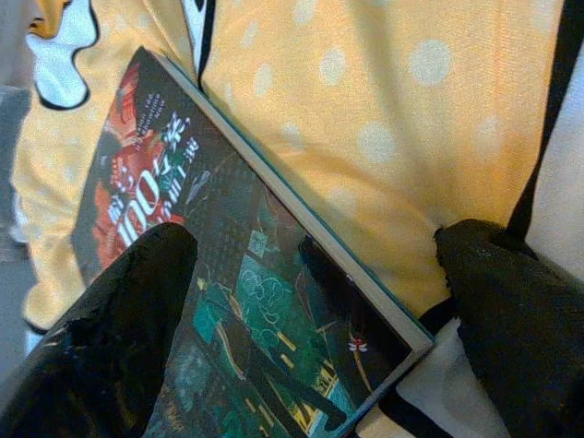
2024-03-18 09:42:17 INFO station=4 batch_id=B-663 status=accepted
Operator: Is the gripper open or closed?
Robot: The gripper is open.
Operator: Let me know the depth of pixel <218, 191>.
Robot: Estimated at 5.7 in.
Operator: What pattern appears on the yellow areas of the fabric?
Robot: The yellow areas are marked with pale polka dots.
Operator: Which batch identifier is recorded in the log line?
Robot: The batch identifier is B-663.
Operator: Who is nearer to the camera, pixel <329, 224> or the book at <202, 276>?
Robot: Pixel <329, 224> sits closer.
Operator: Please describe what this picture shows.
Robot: The picture shows a dark, illustrated book lying on patterned fabric, with two dark gripper fingers in the foreground.
